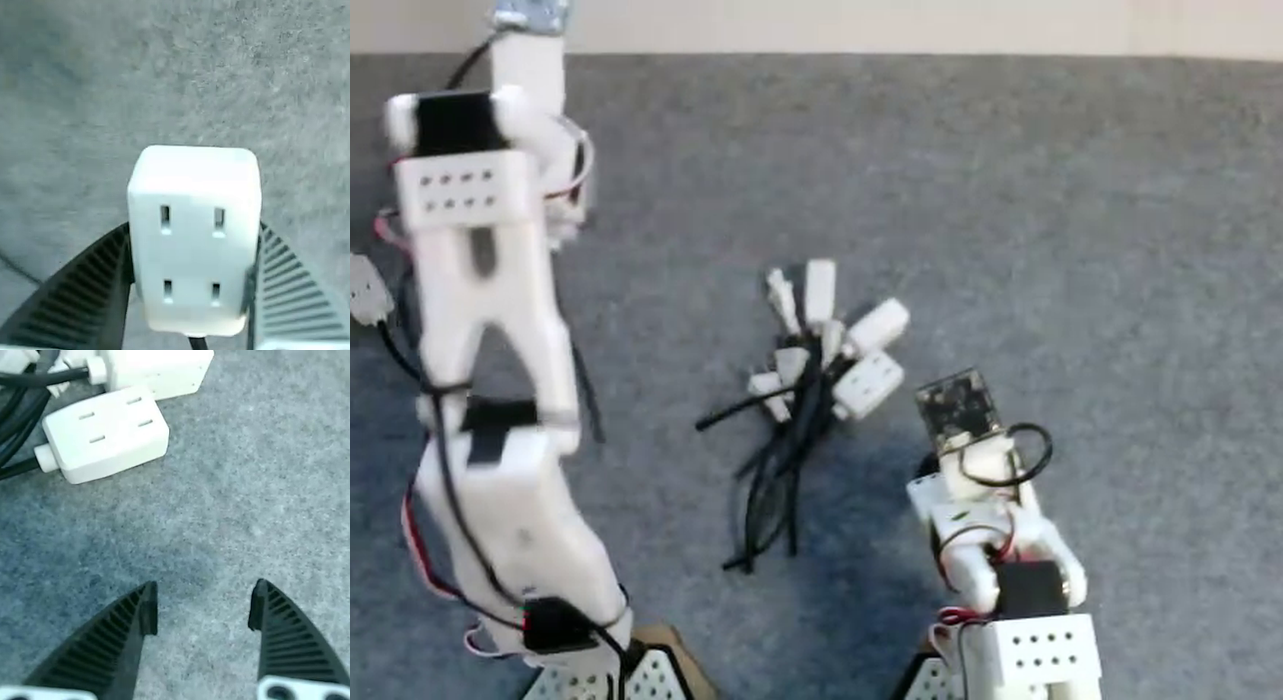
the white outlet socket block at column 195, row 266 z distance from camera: 11.4 cm
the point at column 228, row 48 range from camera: 24.2 cm
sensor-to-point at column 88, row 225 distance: 29.7 cm
